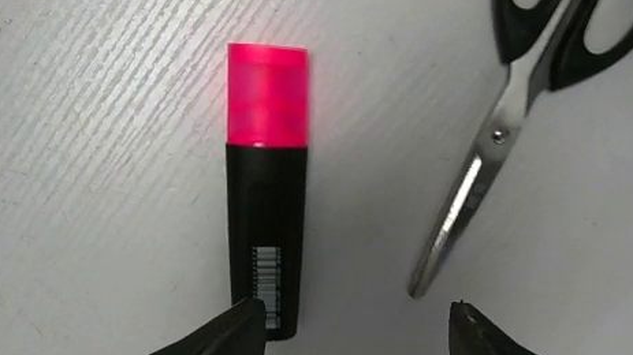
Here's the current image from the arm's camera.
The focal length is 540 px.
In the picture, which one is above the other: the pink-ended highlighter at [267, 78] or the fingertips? The pink-ended highlighter at [267, 78] appears above the fingertips in the picture.
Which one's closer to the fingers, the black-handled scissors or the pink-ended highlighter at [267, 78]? It's the pink-ended highlighter.
